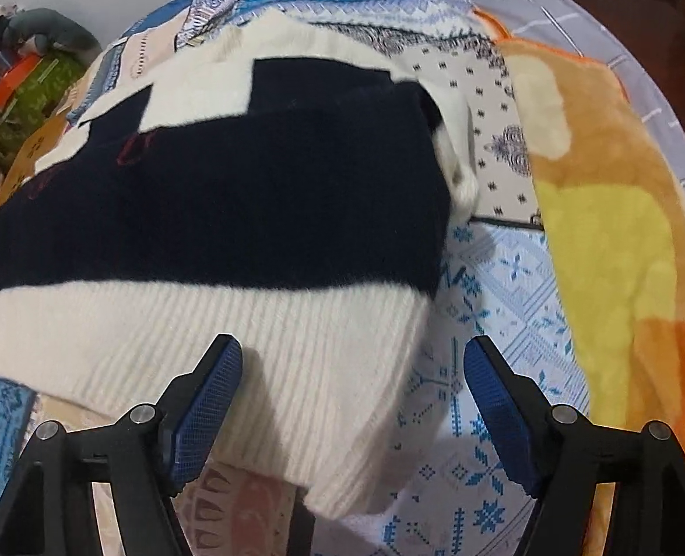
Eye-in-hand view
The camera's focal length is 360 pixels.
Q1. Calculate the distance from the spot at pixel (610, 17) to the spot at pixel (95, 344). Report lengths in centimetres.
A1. 186 cm

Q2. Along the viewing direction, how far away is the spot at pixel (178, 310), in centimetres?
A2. The spot at pixel (178, 310) sits about 13 cm away.

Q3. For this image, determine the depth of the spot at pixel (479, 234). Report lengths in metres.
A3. 0.20 m.

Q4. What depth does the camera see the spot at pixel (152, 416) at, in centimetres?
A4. Approximately 7 cm.

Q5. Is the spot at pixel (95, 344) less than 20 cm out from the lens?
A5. yes

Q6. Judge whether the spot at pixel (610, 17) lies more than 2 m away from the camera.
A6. no

